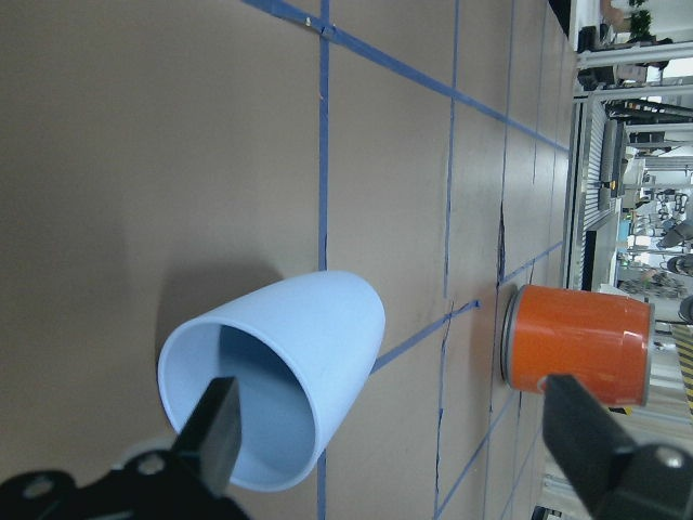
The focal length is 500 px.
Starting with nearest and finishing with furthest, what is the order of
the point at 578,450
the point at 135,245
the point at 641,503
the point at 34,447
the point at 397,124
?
the point at 641,503 → the point at 578,450 → the point at 34,447 → the point at 135,245 → the point at 397,124

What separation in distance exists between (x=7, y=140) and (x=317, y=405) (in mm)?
135

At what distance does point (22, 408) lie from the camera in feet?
0.539

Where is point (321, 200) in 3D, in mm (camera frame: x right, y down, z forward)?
(-19, -41, 335)

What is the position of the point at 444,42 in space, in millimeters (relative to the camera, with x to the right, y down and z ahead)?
(104, -241, 552)

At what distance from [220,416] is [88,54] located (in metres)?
0.142

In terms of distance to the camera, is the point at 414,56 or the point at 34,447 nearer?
the point at 34,447

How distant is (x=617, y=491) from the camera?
0.310 feet

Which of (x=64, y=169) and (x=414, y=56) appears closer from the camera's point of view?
(x=64, y=169)

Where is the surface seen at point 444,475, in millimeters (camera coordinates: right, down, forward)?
(121, 272, 641)

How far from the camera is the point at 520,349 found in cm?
75.9

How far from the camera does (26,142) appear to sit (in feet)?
0.525

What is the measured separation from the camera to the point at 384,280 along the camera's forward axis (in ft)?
1.444

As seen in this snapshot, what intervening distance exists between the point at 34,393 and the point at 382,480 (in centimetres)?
36.0

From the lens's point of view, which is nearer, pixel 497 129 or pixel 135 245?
pixel 135 245

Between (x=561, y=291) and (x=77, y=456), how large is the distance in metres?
0.748

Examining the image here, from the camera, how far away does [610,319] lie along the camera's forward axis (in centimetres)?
71.6

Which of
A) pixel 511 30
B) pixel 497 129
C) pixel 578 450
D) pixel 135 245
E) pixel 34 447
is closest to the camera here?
pixel 578 450

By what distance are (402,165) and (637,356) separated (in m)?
0.455

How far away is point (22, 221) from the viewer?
16.0 cm

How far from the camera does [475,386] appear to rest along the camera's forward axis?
29.98 inches

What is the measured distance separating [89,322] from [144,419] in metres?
0.053

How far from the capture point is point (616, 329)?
0.700 m
